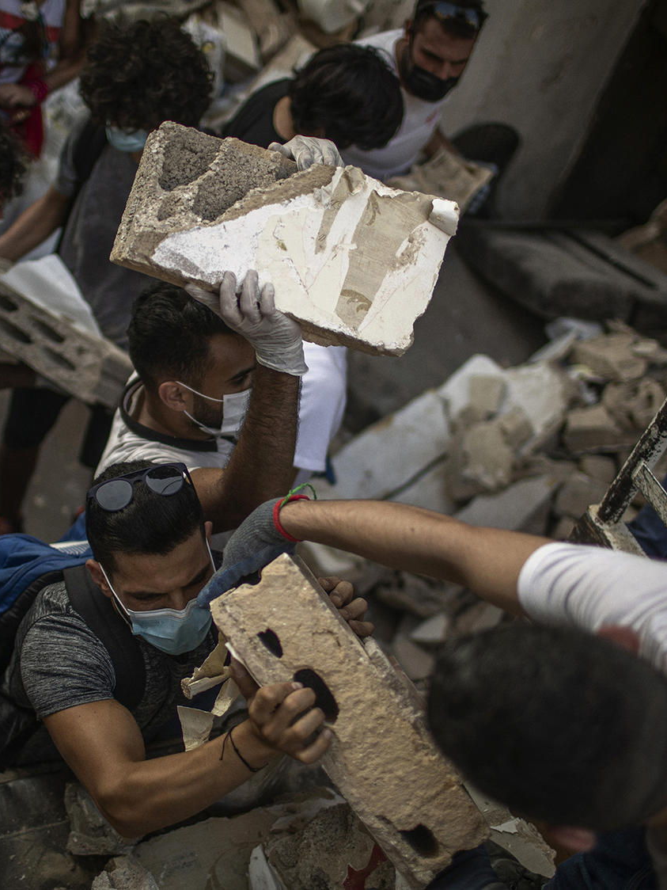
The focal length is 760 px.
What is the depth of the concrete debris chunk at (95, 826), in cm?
196.0
